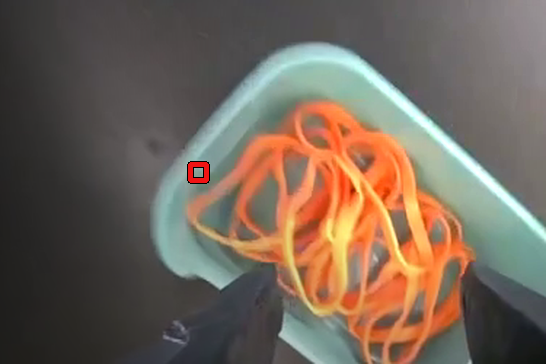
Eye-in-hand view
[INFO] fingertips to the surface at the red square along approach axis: 0.09 m
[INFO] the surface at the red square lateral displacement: 0.07 m left
